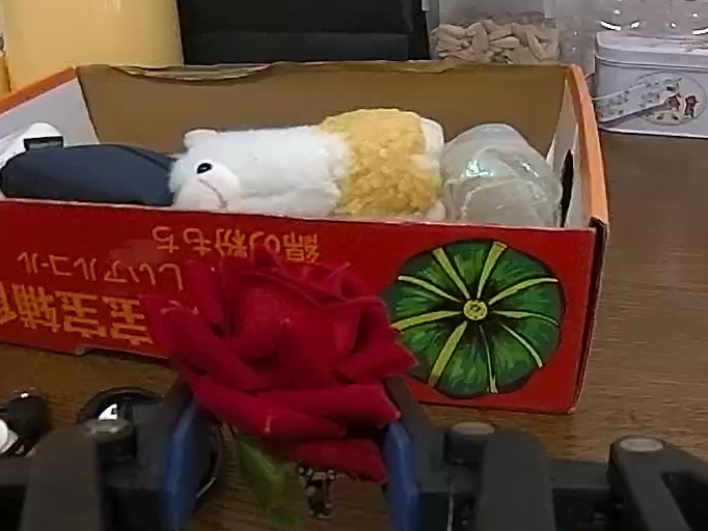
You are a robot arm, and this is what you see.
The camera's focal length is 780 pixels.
Compared with the left side of the image, does the right side show less or more of the box @ 37,275? Answer: Less
To grab the box @ 37,275, should the gripper move toward the left or right side of the image? Answer: Left
